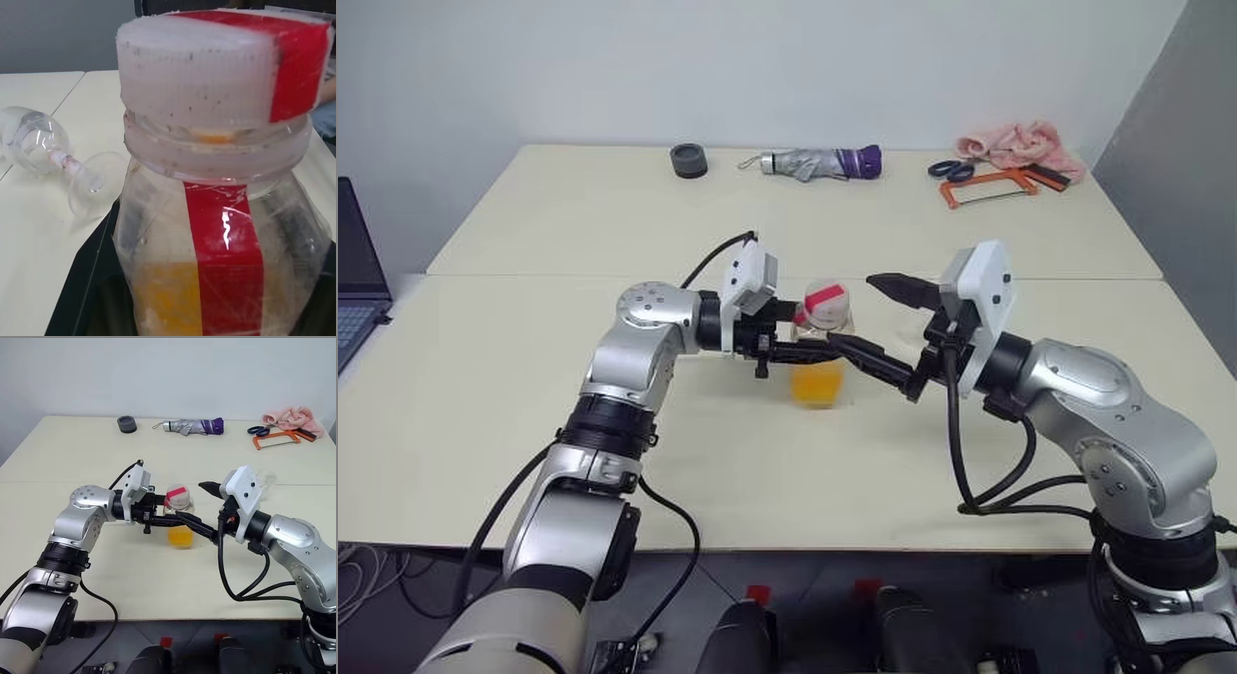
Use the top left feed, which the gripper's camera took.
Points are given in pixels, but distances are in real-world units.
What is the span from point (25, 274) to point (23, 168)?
0.13m

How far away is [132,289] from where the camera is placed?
63mm

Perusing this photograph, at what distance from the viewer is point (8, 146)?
30.0 cm

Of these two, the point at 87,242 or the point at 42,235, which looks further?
the point at 42,235

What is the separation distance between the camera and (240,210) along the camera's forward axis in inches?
2.39

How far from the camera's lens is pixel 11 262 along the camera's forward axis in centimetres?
24.4

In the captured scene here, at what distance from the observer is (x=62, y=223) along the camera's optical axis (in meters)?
0.27

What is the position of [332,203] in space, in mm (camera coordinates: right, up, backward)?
(168, -36, -278)

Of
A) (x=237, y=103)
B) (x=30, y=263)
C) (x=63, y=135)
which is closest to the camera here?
(x=237, y=103)

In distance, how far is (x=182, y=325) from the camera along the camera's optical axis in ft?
0.20

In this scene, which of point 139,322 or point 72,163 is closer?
point 139,322

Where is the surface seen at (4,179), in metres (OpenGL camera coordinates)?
(-0.194, -0.014, -0.335)

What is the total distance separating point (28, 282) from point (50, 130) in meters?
0.15

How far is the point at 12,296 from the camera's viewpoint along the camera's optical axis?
0.22 metres

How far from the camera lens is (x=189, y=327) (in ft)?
0.20

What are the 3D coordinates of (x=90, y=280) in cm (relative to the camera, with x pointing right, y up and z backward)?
(-1.6, -2.4, -5.9)

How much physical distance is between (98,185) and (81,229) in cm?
5.8

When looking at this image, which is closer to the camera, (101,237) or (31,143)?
(101,237)

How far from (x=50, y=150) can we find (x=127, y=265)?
0.889ft

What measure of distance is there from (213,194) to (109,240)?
28 mm

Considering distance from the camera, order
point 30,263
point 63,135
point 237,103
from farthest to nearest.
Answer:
point 63,135, point 30,263, point 237,103

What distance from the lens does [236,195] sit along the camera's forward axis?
6.2cm

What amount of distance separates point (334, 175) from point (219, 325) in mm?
310
